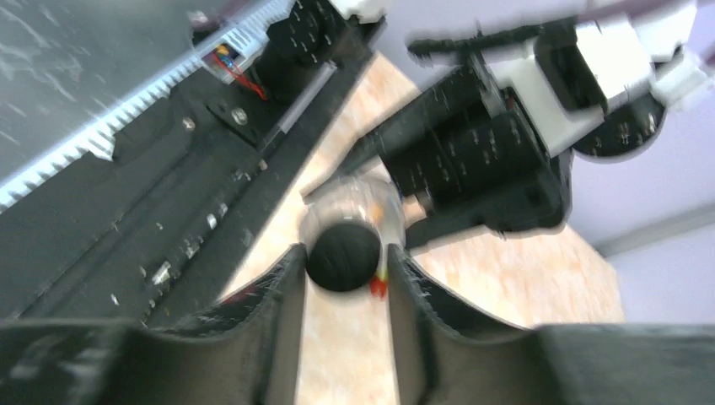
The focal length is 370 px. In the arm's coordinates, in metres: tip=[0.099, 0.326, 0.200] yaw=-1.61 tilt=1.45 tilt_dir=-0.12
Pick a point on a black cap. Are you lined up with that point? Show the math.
Black cap: at (342, 251)
Where the gripper would land if lowered straight down: (348, 255)
Error right in the image ≈ -0.008 m
Error up in the image ≈ -0.003 m
Image right, in the arm's axes = (cos(yaw), sin(yaw)) = (cos(-1.61), sin(-1.61)) = (-0.039, -0.999)
Image up, in the arm's axes = (-sin(yaw), cos(yaw)) = (0.999, -0.039)
Move = error right × image right + error up × image up = -0.008 × (-0.039, -0.999) + (-0.003) × (0.999, -0.039) = (-0.003, 0.008) m
Goal = tip + move = (0.099, 0.326) + (-0.003, 0.008) = (0.096, 0.334) m
Distance to move = √((-0.003)² + 0.008²) = 0.009 m
Lined up (within 0.02 m)? 0.009 < 0.02, so yes
